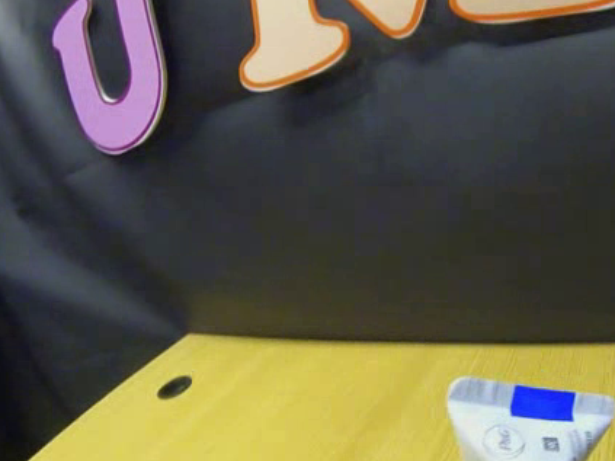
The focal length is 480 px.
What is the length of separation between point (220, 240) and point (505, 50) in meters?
0.363

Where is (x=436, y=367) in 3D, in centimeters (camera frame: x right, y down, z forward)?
(11.5, 14.3, 39.8)

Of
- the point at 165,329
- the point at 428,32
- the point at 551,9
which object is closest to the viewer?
the point at 551,9

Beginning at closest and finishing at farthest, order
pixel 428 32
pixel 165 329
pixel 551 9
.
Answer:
pixel 551 9, pixel 428 32, pixel 165 329

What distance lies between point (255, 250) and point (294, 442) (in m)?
0.234

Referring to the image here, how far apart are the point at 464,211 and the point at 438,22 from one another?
0.180 m

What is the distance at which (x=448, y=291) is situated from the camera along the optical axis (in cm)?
40.6

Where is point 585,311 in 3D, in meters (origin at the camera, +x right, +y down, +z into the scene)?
(0.235, 0.077, 0.339)

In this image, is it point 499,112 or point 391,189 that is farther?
point 391,189

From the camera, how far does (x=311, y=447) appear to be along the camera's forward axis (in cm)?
33.8

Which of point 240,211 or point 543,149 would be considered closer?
point 543,149

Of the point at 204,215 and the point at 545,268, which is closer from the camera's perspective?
the point at 545,268

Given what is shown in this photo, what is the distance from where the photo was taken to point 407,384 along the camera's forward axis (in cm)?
38.5

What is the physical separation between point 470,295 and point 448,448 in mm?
165

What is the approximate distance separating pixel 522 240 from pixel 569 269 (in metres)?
0.049

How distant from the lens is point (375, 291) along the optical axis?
451mm

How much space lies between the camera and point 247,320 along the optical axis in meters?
0.570

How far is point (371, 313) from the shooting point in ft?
1.529

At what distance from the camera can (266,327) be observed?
55.9cm

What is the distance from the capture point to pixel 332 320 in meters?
0.499

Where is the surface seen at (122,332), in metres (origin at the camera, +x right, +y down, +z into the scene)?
(-0.310, 0.161, 0.696)

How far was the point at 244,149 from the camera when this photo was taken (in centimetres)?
46.5

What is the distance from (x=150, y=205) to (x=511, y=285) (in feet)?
1.432
